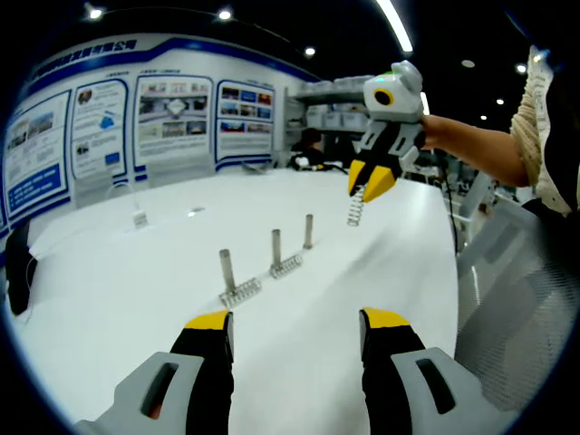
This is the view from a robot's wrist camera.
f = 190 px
**Question:** quick check: the surface at 253,132 or the surface at 193,178 closer to cam? Answer in a sentence.
**Answer:** Checking the surface at 253,132 against the surface at 193,178, the one with less depth is the surface at 193,178.

**Question:** Depth reading at the surface at 396,158? Answer in a sentence.
**Answer:** As far as I can tell, the surface at 396,158 is 19.3 cm from the camera.

**Question:** What's the distance to the surface at 315,82 from the camera position? Answer in a sentence.
**Answer:** The camera sees the surface at 315,82 at a depth of 286.1 cm.

**Question:** 8.8 cm — is the surface at 342,300 closer than that to the camera?
**Answer:** No.

**Question:** What is the depth value of the surface at 231,156? Answer in a sentence.
**Answer:** From the lens, the surface at 231,156 is about 223.3 cm away.

**Question:** What's the z-distance of the surface at 320,237 from the camera? Answer in a sentence.
**Answer:** The picture puts the surface at 320,237 at a depth of 35.7 cm.

